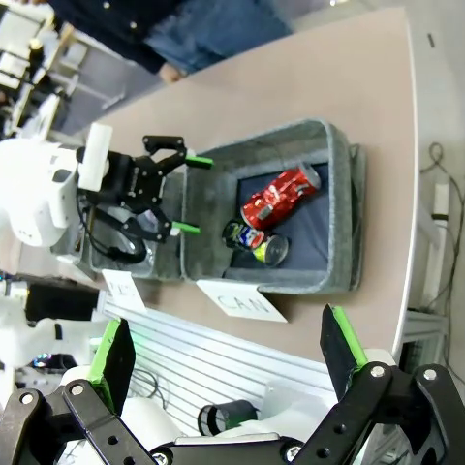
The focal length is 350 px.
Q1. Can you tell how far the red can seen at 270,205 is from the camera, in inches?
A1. I'd estimate 21.3 inches.

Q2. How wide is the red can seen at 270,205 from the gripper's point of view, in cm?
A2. It's about 5.5 centimetres across.

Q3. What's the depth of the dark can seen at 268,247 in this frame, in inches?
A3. I'd say 21.1 inches.

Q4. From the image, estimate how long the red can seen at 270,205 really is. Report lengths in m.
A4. Around 0.136 metres long.

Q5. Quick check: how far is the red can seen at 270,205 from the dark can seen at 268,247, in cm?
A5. Around 6.5 centimetres, point to point.

